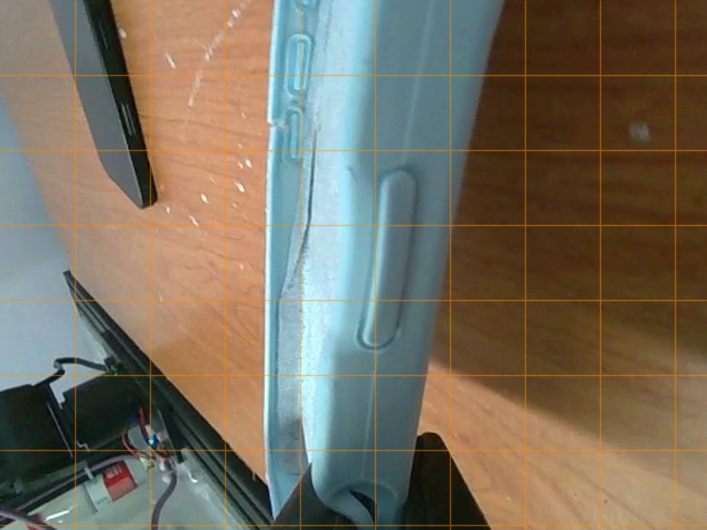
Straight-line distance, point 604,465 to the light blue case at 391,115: 10 centimetres.
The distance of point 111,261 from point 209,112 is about 32 centimetres.
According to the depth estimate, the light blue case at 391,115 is 5 centimetres from the camera.
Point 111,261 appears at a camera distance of 48 centimetres.
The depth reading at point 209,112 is 21 centimetres.
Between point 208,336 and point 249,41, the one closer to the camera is point 249,41.
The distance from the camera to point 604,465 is 11 centimetres.
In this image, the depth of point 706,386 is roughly 9 centimetres.
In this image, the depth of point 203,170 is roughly 23 centimetres.
